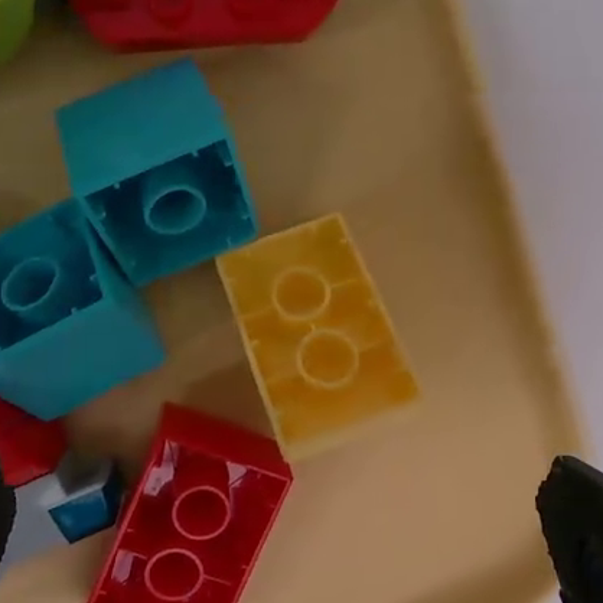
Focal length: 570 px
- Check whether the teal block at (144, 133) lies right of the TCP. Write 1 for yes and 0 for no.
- 0
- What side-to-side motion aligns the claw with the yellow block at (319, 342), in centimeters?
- Close to 1.0 centimeters to the right.
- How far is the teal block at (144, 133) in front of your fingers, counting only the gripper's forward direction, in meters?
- 0.043 meters along the approach axis.
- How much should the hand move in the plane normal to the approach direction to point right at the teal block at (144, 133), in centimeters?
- The gripper should go 2.5 centimeters to the left and 5.0 centimeters up.
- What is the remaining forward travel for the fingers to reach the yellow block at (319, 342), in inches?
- Approximately 1.4 inches.
